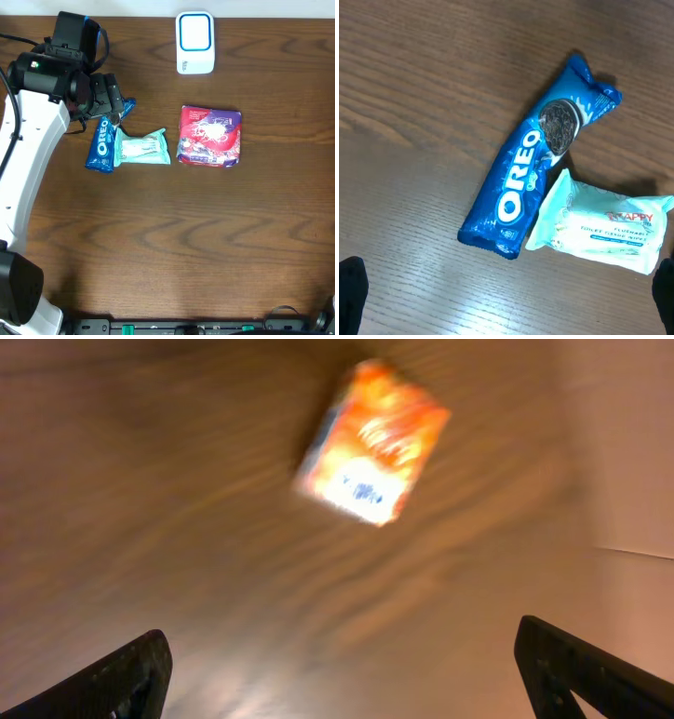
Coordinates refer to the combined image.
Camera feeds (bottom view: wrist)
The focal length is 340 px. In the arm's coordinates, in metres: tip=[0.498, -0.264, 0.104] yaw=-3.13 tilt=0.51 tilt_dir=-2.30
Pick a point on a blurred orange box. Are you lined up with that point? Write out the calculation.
Blurred orange box: pixel (370, 442)
Where the gripper would land: (268, 578)
Offset right in the picture ≈ 0.049 m
Offset up in the picture ≈ 0.073 m
Picture right, in the arm's axes = (cos(yaw), sin(yaw)) = (cos(-3.13), sin(-3.13)) = (-1.000, -0.012)
Picture up, in the arm's axes = (-sin(yaw), cos(yaw)) = (0.012, -1.000)
Move = offset right · picture right + offset up · picture up = 0.049 · (-1.000, -0.012) + 0.073 · (0.012, -1.000) = (-0.048, -0.074) m
Goal = tip + move = (0.498, -0.264) + (-0.048, -0.074) = (0.450, -0.338) m
Distance to move = √((-0.048)² + (-0.074)²) = 0.088 m
Lined up (within 0.02 m)? 0.088 ≥ 0.02, so no
